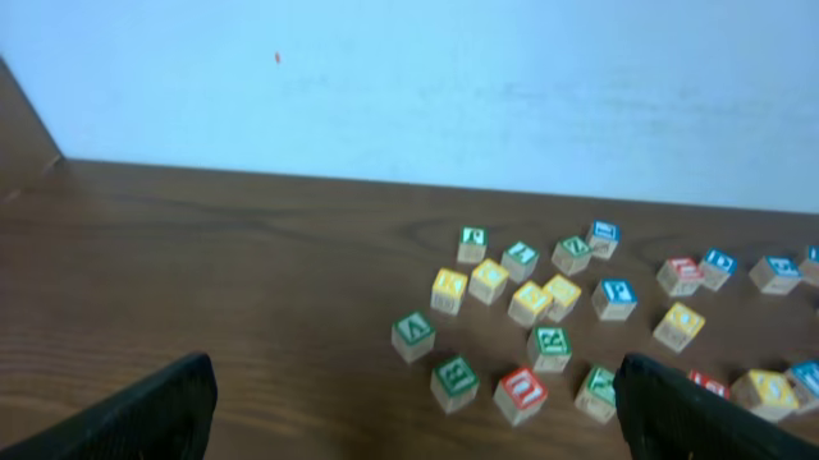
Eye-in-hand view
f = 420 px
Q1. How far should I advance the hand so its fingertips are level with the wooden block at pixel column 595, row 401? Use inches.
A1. 7.1 inches

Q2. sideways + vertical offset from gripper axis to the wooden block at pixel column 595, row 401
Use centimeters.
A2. 15.5 centimeters right / 21.1 centimeters down

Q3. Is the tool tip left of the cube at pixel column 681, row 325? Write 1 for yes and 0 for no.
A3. 1

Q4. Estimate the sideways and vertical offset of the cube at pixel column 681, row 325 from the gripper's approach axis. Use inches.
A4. 10.3 inches right / 7.4 inches down

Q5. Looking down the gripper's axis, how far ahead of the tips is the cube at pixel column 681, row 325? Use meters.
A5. 0.250 meters

